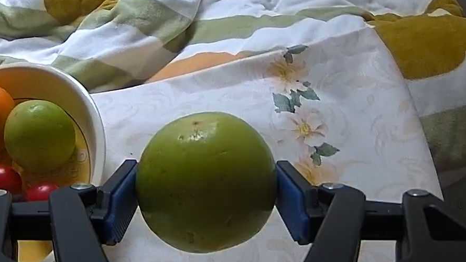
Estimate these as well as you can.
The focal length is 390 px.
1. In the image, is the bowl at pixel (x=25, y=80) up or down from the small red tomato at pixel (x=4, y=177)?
Up
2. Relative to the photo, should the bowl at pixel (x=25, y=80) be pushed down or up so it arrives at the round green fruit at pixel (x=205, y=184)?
Down
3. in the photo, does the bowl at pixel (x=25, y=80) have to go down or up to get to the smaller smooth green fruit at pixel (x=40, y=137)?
Down
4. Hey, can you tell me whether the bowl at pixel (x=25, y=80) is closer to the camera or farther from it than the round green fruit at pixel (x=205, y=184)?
Farther
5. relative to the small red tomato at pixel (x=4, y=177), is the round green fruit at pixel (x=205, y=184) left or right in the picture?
Right
